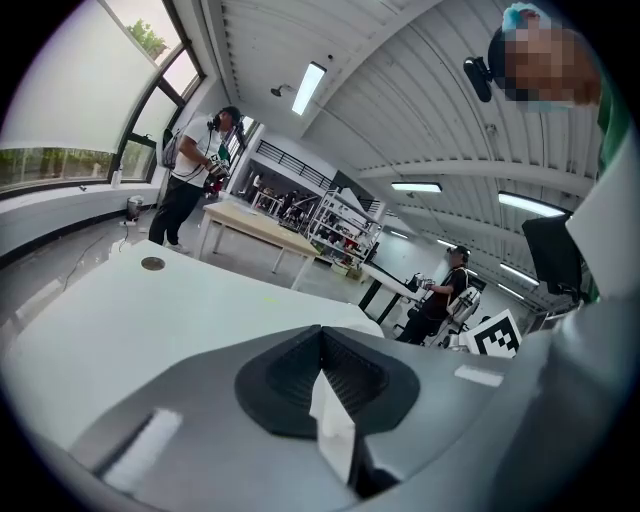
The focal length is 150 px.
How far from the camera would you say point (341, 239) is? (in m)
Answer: About 4.19 metres.
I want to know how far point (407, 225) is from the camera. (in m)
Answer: About 4.63 metres.
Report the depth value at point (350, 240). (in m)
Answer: About 4.14 metres.
